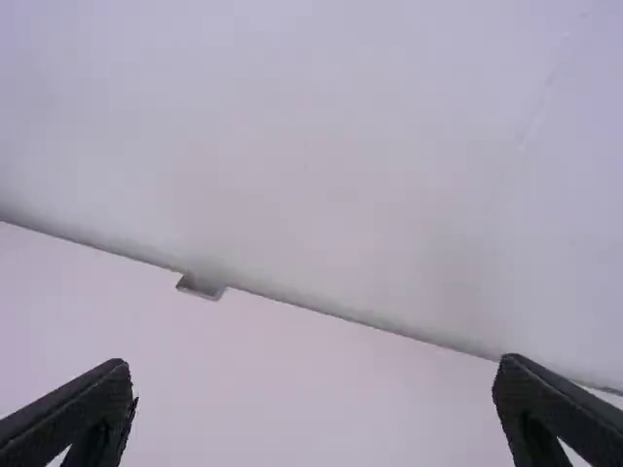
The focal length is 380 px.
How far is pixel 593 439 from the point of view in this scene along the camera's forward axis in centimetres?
6.3

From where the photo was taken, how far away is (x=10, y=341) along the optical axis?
1.417 feet

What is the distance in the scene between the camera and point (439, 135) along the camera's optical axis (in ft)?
1.240

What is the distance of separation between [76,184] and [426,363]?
0.541m

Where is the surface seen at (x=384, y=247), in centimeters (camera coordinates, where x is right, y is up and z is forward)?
(8.8, -1.2, 47.1)

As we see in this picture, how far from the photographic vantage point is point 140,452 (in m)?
0.363

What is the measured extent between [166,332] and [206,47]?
0.332 m

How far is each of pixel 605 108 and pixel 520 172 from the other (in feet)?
0.275

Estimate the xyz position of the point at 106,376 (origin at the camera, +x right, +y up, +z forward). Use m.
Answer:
(-0.046, -0.031, 0.084)

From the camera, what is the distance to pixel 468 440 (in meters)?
0.417

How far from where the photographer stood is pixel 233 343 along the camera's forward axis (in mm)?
473

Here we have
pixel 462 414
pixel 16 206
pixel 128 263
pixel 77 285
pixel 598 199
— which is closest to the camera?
pixel 598 199

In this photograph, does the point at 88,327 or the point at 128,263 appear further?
the point at 128,263

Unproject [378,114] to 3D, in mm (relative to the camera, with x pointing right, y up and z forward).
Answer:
(65, 124, 381)

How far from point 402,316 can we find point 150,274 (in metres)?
0.361

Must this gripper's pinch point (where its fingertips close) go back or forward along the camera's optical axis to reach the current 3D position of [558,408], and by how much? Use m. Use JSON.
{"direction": "back", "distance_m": 0.024}

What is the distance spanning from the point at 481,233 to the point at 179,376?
0.376 m

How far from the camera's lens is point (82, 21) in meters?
0.401

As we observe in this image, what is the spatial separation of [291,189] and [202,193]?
0.401 ft

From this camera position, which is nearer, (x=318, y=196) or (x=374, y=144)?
(x=374, y=144)

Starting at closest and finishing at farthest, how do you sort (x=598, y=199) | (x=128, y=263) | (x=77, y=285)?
1. (x=598, y=199)
2. (x=77, y=285)
3. (x=128, y=263)

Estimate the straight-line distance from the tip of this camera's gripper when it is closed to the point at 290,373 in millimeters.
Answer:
381

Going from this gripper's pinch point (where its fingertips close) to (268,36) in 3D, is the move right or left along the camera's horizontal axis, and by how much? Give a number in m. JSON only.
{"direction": "left", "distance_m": 0.043}

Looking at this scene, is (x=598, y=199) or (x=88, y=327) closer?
(x=598, y=199)

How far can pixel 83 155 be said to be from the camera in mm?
505

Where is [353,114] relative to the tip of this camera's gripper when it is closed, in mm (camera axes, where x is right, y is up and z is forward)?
(41, 160, 292)

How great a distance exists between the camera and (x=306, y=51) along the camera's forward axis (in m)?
0.364
